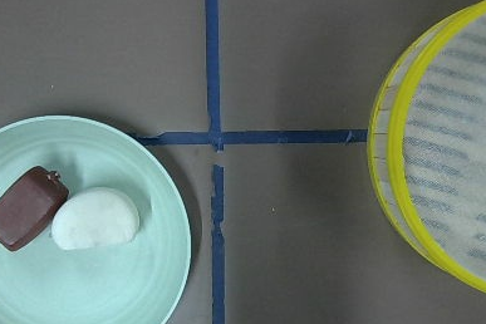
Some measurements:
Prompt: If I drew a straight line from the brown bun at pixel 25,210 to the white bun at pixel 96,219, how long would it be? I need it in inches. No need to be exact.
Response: 2 in.

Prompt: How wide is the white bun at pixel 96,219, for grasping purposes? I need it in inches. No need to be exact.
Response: 2 in.

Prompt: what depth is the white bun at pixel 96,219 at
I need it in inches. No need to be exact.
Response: 17 in.

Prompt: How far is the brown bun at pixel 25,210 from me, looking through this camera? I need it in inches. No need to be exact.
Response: 17 in.

